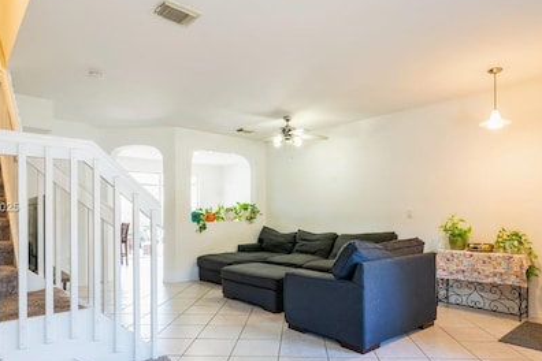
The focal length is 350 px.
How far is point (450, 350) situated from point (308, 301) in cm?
128

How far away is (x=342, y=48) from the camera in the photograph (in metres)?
3.16

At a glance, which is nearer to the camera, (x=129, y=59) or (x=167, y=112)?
(x=129, y=59)

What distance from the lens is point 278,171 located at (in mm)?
6921

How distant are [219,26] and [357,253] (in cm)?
213

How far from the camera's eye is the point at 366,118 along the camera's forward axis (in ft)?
17.8

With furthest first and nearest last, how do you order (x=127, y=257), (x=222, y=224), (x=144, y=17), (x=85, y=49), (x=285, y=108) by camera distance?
(x=127, y=257) → (x=222, y=224) → (x=285, y=108) → (x=85, y=49) → (x=144, y=17)

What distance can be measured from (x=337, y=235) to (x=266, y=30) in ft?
11.4

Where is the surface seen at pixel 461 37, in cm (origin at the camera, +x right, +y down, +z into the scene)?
(158, -116, 296)

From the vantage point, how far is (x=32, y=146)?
1976 mm

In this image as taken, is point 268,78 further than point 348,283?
Yes

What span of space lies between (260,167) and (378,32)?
4.43 metres

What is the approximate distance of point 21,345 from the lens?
1.81m

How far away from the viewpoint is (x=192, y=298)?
4692mm

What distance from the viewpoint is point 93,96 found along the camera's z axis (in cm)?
448

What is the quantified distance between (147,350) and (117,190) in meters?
1.07

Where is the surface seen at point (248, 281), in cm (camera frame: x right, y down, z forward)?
(-28, 128, 437)

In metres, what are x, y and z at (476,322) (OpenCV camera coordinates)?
(2.23, 1.54, 3.63)

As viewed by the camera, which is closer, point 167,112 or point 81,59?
point 81,59

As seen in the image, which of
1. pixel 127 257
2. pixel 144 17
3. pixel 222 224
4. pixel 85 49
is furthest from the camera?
pixel 127 257

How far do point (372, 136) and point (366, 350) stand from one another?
11.2ft

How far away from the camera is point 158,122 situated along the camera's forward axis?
5729 millimetres

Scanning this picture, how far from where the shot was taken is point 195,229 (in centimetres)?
606
